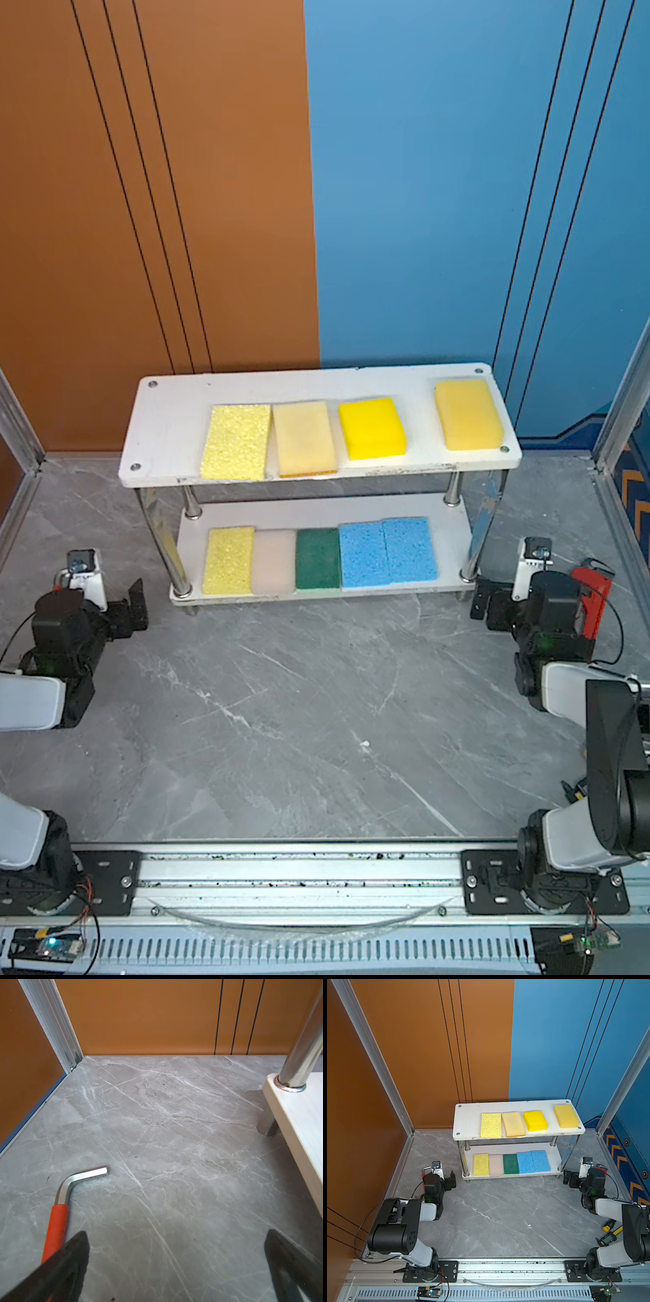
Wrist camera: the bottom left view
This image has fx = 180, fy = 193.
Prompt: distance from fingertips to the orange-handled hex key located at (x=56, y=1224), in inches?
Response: 5.0

